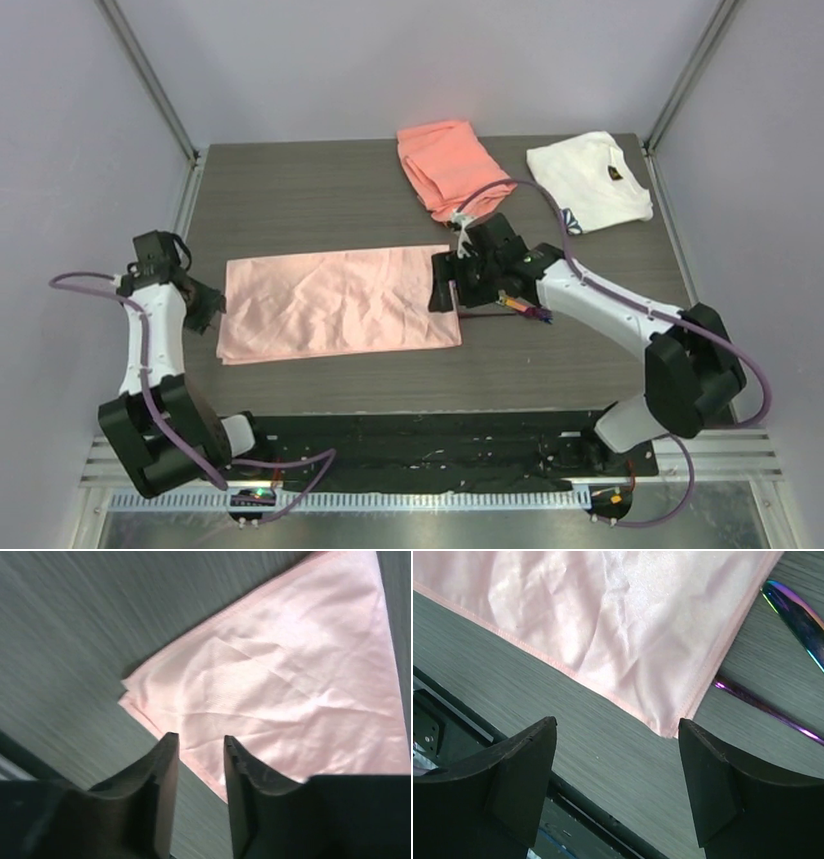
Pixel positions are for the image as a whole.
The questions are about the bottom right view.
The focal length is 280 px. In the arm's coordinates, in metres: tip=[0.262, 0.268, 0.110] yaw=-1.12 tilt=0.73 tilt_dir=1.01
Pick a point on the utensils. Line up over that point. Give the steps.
Utensils: at (805, 628)
Going straight down, the gripper lands at: (666, 684)
Gap right in the image ≈ 0.093 m
Gap up in the image ≈ 0.049 m
Image right, in the arm's axes = (cos(yaw), sin(yaw)) = (cos(-1.12), sin(-1.12)) = (0.436, -0.900)
Image up, in the arm's axes = (-sin(yaw), cos(yaw)) = (0.900, 0.436)
Move = gap right × image right + gap up × image up = 0.093 × (0.436, -0.900) + 0.049 × (0.900, 0.436) = (0.085, -0.062) m
New position = tip + move = (0.262, 0.268) + (0.085, -0.062) = (0.347, 0.206) m
Length of the move = √(0.085² + (-0.062)²) = 0.105 m
Lined up before the move (within 0.02 m)? 0.105 ≥ 0.02, so no
